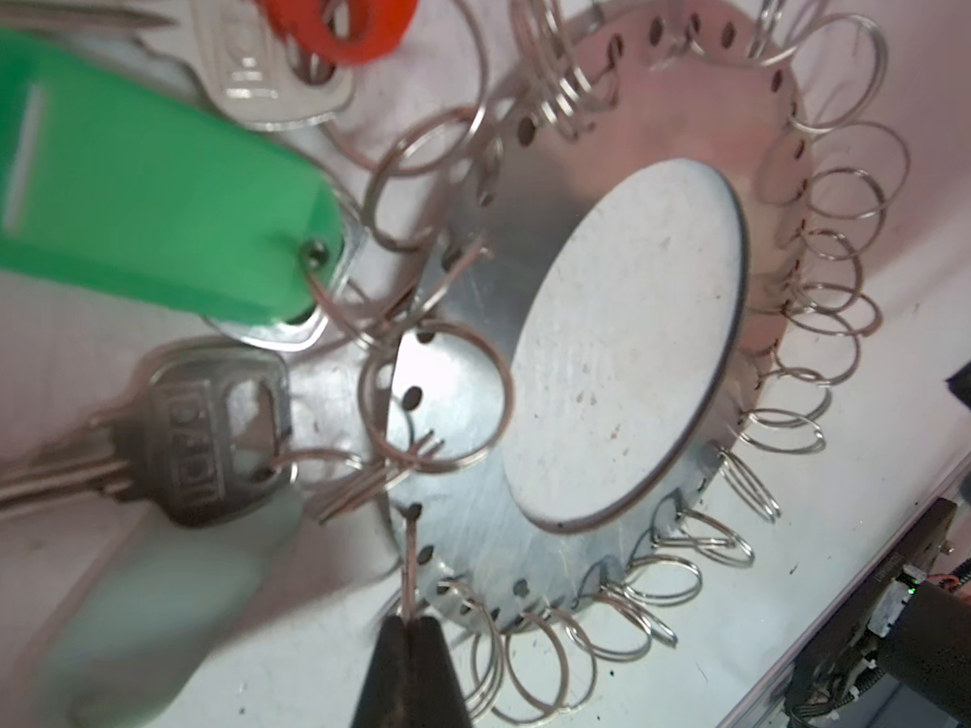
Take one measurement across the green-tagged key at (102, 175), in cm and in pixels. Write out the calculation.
True span ≈ 2.2 cm
Edge pixels: (56, 280), (141, 87)
Span in pixels = sqrt((141 - 56)^2 + (280 - 87)^2) = 211 px
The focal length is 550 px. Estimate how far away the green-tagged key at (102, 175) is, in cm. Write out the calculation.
Depth = focal length * true span / span in pixels = 550 * 2.2 / 211 = 5.7 cm
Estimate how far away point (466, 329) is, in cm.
9.8
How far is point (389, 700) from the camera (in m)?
0.073
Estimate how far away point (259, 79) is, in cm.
6.8
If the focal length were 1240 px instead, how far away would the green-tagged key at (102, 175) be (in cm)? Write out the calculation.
Depth = focal length * true span / span in pixels = 1240 * 2.2 / 211 = 12.9 cm
